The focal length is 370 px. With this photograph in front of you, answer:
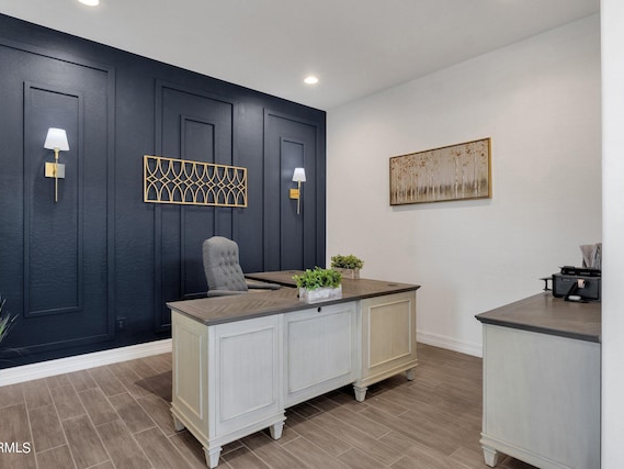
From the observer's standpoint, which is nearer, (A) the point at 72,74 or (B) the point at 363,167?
(A) the point at 72,74

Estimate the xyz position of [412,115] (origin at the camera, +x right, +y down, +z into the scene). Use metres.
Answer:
(1.20, -1.42, 4.47)

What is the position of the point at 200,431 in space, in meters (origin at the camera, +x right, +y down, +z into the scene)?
(-0.63, 1.10, 2.06)

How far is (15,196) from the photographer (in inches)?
122

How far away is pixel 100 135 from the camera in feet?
11.6

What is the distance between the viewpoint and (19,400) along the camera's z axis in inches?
107

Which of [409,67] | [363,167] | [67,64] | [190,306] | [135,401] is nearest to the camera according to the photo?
[190,306]

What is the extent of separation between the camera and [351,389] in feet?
9.83

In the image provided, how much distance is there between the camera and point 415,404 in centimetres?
274

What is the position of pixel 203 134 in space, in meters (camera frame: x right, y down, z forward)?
(-1.26, -1.16, 4.27)

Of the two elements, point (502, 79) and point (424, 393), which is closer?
point (424, 393)

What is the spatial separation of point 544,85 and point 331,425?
136 inches

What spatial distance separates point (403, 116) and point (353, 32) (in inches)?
57.2

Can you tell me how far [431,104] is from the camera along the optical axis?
4291mm

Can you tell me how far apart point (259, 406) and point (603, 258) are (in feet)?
6.14

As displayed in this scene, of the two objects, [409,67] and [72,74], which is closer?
[72,74]

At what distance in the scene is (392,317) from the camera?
117 inches

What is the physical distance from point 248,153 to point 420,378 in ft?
10.5

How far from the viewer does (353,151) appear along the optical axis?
5.19 meters

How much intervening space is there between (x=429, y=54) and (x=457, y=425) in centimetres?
339

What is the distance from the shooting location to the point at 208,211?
4.29 m

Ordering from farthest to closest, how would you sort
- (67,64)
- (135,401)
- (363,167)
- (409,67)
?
(363,167) > (409,67) > (67,64) > (135,401)

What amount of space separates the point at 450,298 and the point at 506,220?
3.32 ft
